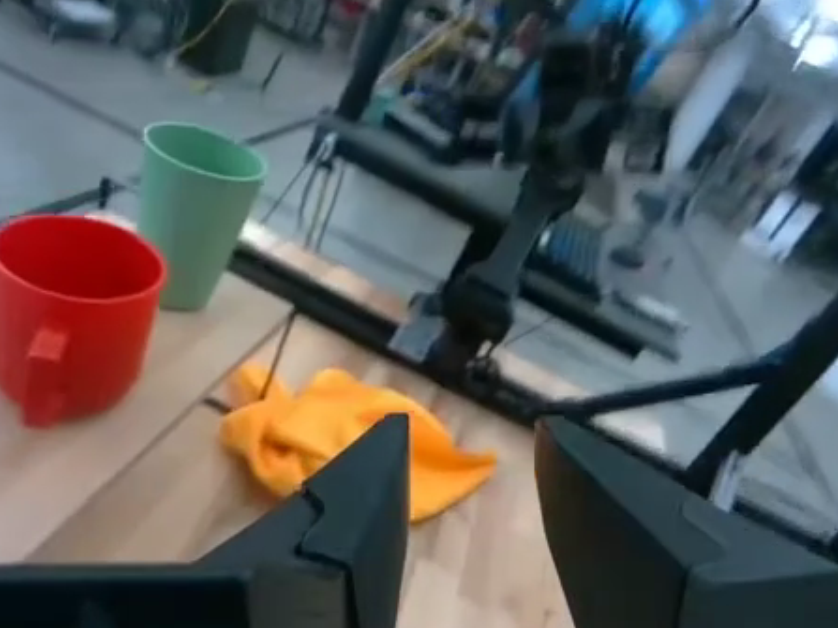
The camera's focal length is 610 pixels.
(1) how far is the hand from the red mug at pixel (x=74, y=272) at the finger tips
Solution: About 339 mm
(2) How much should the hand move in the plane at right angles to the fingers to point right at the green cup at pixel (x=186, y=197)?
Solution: Left by 172 mm, then up by 2 mm
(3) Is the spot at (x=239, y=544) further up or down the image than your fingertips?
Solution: Down
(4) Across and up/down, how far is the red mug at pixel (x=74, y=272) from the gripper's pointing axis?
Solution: Left by 219 mm, then down by 33 mm
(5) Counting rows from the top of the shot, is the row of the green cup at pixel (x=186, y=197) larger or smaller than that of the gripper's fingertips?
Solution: Smaller
